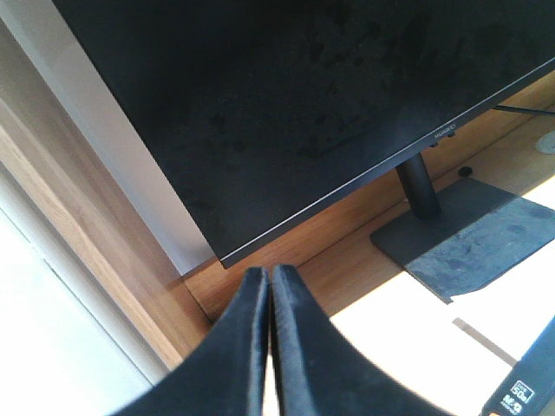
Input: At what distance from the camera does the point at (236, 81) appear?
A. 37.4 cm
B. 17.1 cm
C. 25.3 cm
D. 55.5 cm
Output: A
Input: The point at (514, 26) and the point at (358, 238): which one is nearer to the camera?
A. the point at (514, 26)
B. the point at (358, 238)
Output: A
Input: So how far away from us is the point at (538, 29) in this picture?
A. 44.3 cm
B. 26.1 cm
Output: A
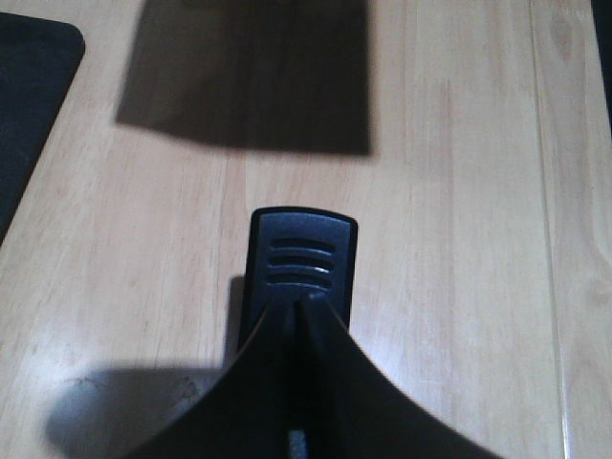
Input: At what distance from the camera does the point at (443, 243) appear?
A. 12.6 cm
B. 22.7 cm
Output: B
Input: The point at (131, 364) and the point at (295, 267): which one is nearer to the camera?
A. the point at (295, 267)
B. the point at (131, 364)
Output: A
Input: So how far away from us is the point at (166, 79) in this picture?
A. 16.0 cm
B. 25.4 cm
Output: B
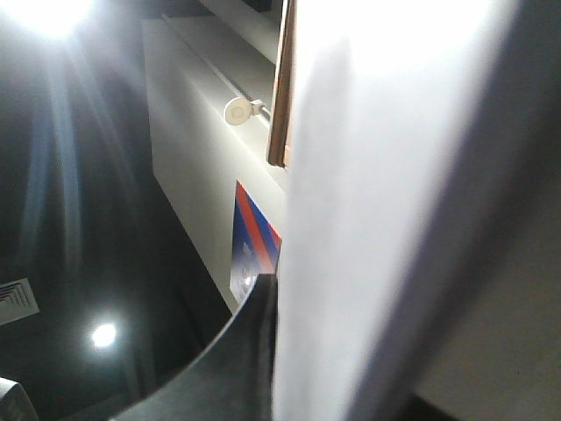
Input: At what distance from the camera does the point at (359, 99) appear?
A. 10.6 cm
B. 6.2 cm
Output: B
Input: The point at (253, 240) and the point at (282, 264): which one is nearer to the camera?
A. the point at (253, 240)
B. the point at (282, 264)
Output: B
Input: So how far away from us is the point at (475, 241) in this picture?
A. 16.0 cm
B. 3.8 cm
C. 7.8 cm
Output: C
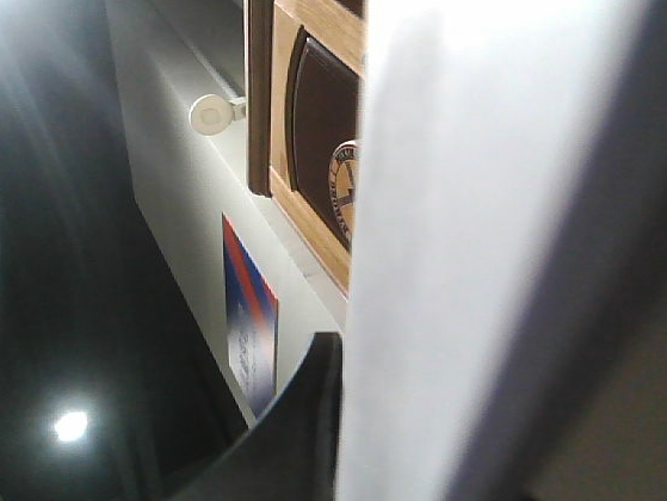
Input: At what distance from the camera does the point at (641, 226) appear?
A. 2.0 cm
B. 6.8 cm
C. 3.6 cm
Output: B
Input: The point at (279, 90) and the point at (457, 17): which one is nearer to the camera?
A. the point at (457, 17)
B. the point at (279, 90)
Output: A
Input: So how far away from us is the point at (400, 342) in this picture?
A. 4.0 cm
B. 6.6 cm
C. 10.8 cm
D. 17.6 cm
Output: B
